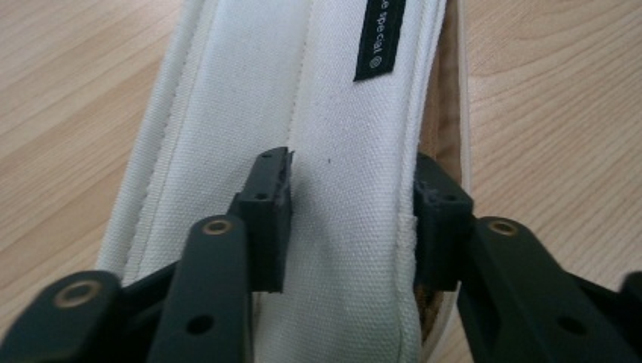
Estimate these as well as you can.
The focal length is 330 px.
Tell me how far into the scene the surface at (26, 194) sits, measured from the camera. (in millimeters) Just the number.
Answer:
127
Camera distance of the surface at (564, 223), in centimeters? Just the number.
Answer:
11.9
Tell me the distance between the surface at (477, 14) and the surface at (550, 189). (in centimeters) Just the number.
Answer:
8.6
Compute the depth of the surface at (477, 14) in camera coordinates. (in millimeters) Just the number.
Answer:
151
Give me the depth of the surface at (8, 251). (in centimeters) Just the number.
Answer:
12.0
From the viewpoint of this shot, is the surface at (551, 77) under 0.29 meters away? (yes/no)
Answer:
Yes
